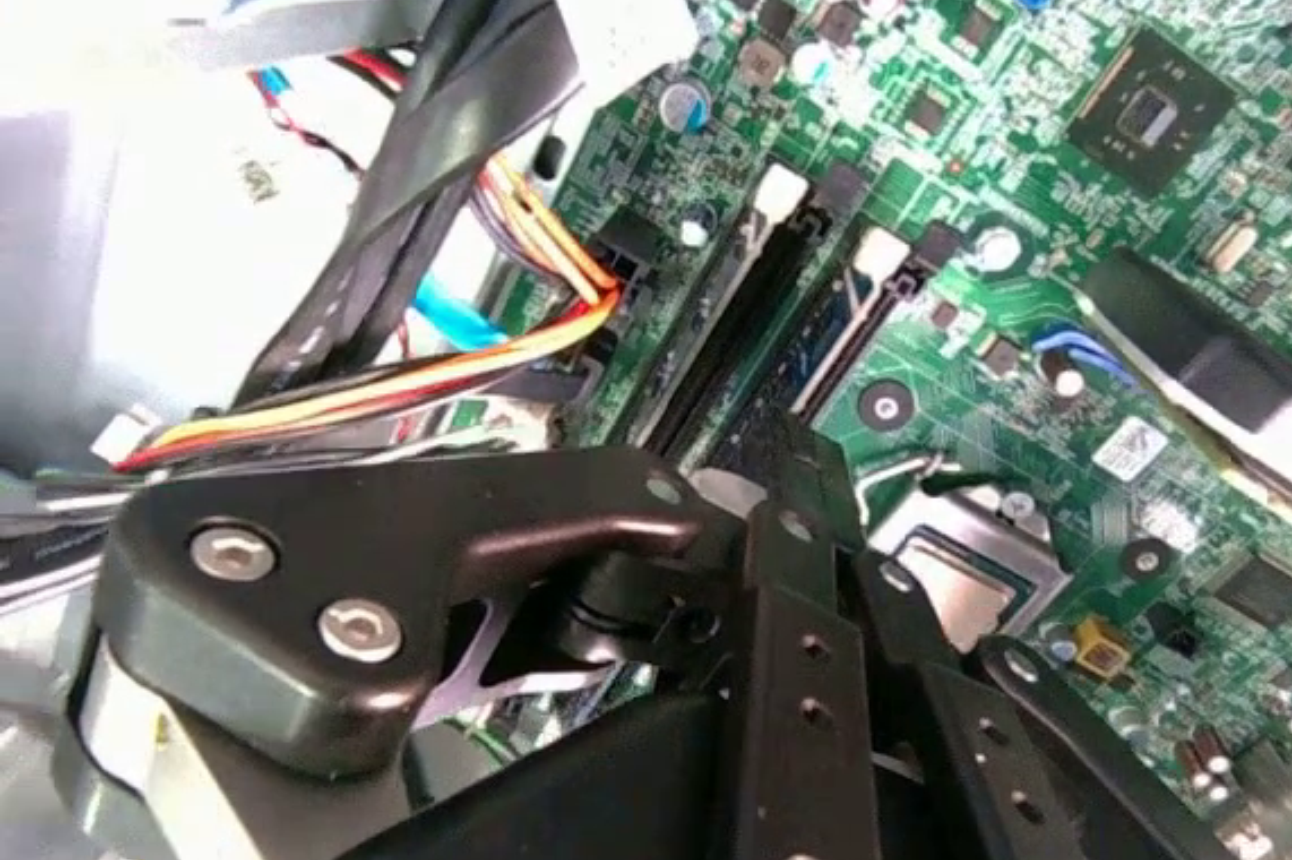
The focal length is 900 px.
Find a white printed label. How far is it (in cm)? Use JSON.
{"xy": [1139, 442], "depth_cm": 19.4}
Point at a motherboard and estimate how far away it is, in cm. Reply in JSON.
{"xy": [1048, 245], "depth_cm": 17.3}
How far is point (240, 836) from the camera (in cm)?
6.7
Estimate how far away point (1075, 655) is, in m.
0.220
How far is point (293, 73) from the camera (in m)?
0.124
